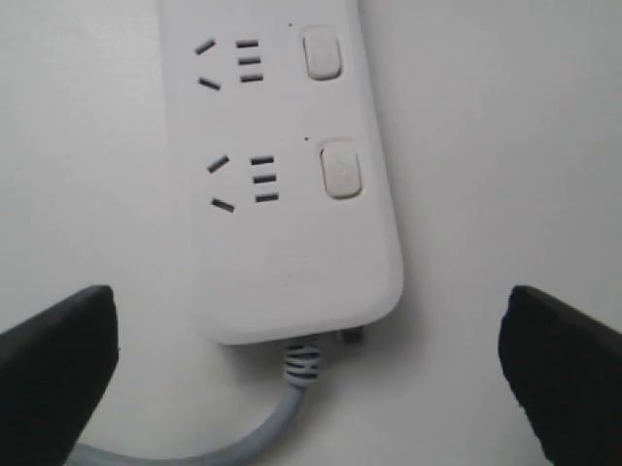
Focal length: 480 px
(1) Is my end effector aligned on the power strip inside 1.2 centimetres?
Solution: No
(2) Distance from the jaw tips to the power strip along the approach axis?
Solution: 5.0 centimetres
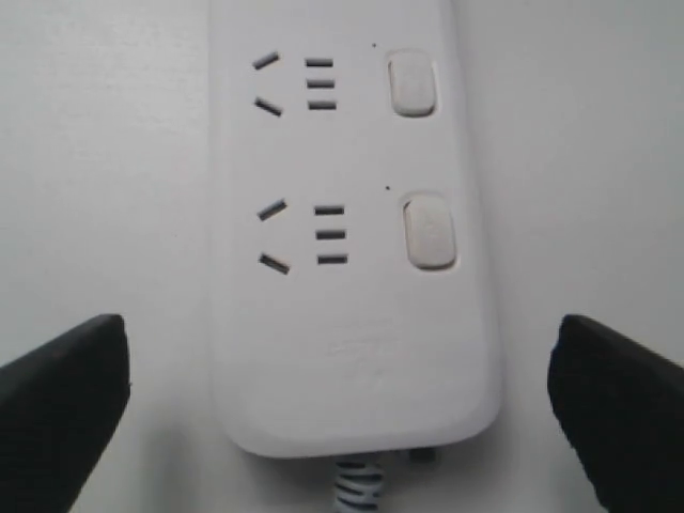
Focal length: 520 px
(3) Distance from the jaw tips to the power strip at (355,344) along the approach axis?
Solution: 0.6 centimetres
